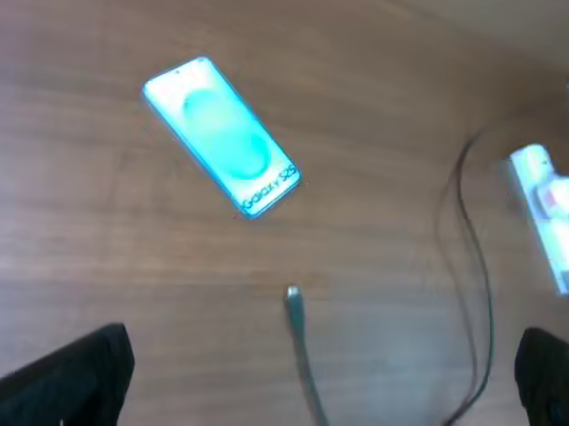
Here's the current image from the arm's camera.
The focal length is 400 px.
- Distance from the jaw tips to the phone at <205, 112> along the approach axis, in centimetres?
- Around 27.7 cm
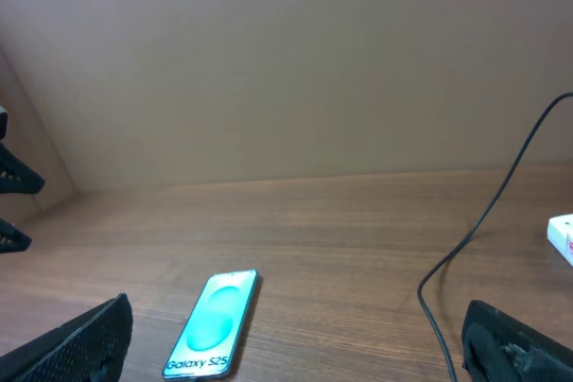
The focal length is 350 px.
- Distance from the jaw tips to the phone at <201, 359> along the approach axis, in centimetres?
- Around 15.5 cm
